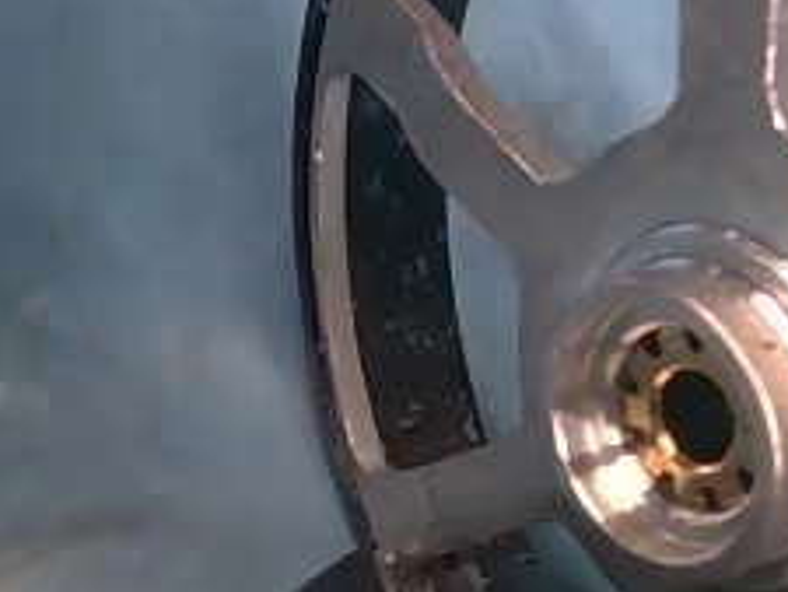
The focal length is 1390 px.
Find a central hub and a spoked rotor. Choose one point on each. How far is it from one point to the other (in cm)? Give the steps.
Central hub: pixel (705, 376), depth: about 7.4 cm
Spoked rotor: pixel (775, 352), depth: about 6.9 cm
Gap across the image: about 0.2 cm
Depth gap = 7.4 - 6.9 = 0.5 cm
Total distance = sqrt(gap across the image^2 + depth gap^2) = sqrt(0.2^2 + 0.5^2) = 0.5 cm
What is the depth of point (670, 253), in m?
0.075
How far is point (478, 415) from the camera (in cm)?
10.7
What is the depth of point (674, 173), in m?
0.076
